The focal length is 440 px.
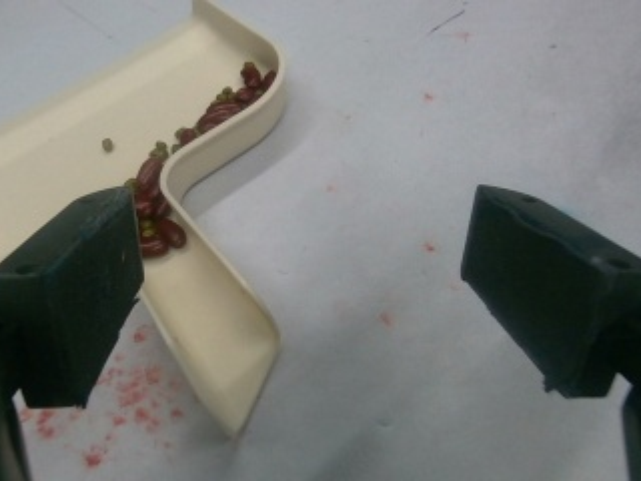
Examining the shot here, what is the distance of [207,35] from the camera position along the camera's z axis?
0.711ft

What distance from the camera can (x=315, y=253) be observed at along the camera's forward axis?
5.83 inches

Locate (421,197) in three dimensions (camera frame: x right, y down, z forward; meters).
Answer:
(0.035, -0.015, 0.158)

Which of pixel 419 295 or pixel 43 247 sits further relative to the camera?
pixel 419 295

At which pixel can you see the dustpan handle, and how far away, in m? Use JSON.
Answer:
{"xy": [221, 311], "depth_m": 0.139}

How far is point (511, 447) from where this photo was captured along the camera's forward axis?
11.5 centimetres

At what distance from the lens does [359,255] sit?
0.147 m

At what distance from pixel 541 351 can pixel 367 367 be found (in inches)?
2.10

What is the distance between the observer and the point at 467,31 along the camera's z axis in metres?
0.205

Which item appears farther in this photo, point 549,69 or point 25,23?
point 25,23

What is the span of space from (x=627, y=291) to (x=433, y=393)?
0.209 ft

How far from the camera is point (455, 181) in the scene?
6.31 inches

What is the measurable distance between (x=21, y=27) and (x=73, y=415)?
24.0 cm

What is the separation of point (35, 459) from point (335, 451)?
0.086 m

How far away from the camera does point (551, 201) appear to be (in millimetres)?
153

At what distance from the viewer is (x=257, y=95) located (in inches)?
7.26

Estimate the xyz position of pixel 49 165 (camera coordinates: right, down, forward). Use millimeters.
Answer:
(-119, -33, 179)

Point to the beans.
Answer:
[153, 173]

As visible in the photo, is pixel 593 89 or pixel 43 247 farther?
pixel 593 89
